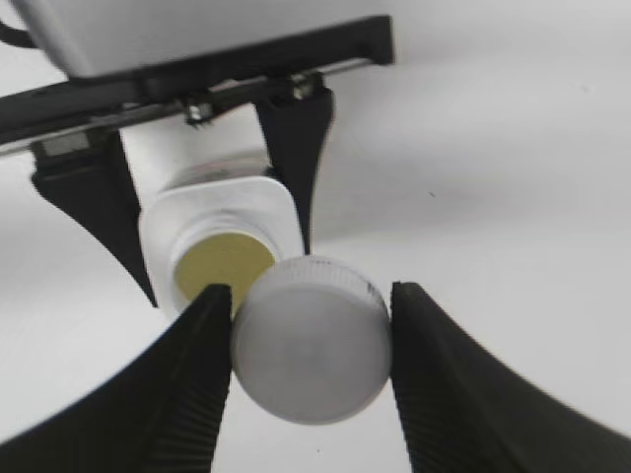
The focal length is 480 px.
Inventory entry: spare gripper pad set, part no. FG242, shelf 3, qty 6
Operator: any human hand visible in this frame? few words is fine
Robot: No, no hand visible.
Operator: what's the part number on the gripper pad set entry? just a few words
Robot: Part no. FG242
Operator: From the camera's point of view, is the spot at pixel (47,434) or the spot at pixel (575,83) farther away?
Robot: The spot at pixel (575,83)
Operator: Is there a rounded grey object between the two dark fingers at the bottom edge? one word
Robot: Yes
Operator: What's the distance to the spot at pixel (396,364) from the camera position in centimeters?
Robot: Roughly 11.0cm
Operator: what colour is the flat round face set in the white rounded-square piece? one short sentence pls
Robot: It is a mustard yellow.
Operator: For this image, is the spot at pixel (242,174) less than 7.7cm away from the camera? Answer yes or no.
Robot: No
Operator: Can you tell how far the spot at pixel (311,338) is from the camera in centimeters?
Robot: Roughly 11.3cm
